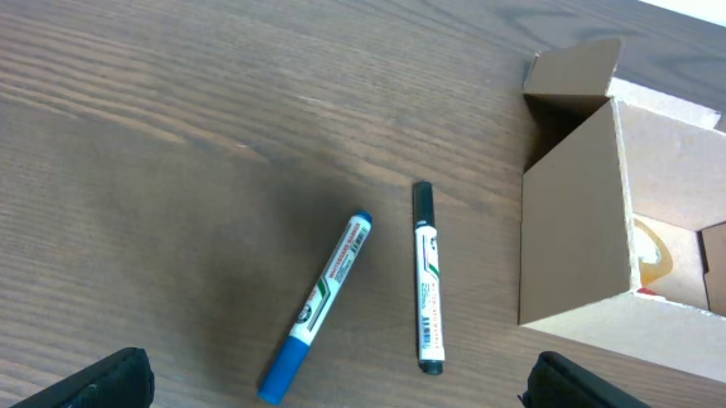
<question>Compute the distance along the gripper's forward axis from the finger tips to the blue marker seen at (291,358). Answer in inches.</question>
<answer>4.6 in more.</answer>
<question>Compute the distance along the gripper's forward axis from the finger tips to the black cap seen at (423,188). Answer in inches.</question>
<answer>8.9 in more.</answer>
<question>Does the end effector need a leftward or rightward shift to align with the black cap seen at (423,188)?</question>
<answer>The answer is right.</answer>
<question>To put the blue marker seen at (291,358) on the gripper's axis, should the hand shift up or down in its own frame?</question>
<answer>Move down.</answer>
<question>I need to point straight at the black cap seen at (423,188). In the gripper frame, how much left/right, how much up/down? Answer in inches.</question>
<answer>Move 2.6 in to the right and 1.6 in down.</answer>
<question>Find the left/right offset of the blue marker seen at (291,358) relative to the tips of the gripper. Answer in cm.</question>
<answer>Estimate: 2.7 cm to the left.</answer>
